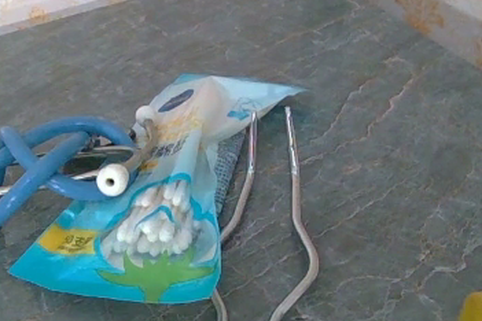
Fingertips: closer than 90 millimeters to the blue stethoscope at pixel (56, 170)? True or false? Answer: False.
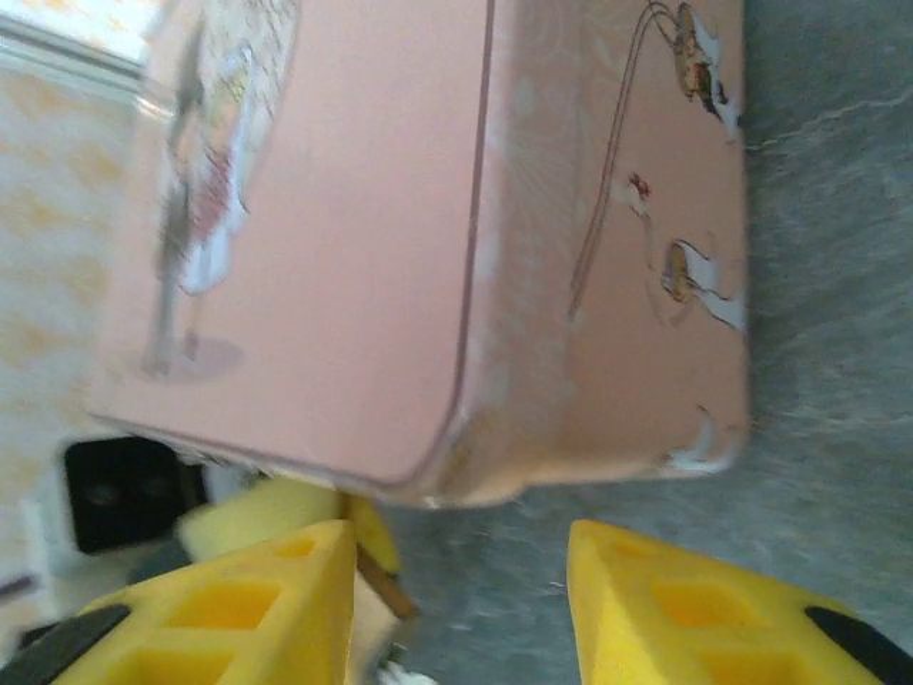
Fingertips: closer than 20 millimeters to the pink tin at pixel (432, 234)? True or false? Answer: False.
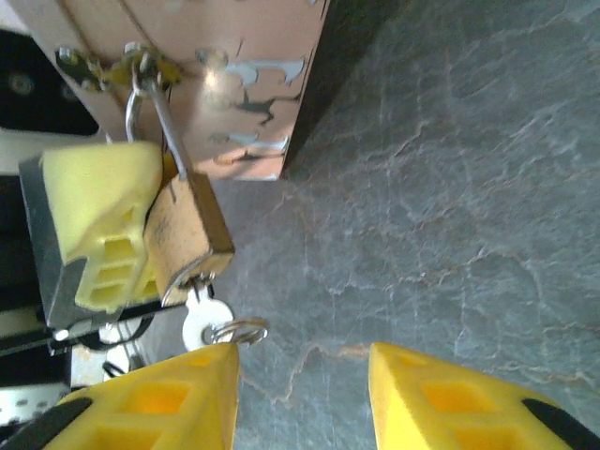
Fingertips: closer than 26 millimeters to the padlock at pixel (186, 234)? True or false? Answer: False.
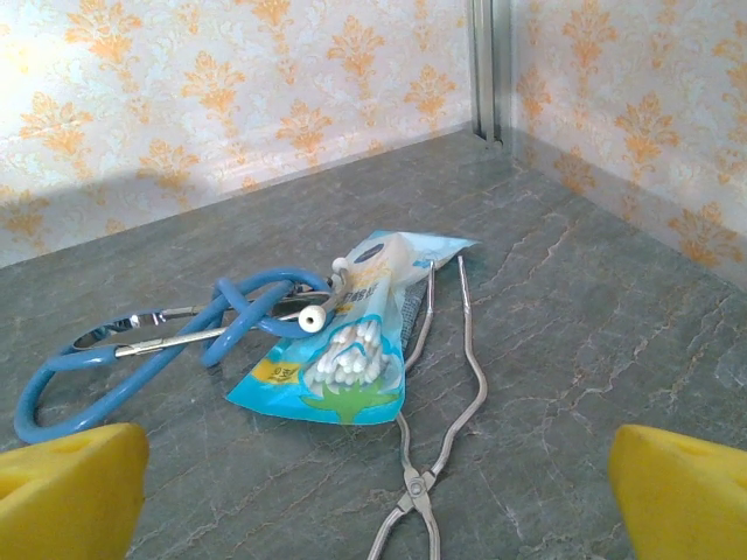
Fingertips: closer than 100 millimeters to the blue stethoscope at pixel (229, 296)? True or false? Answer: False.
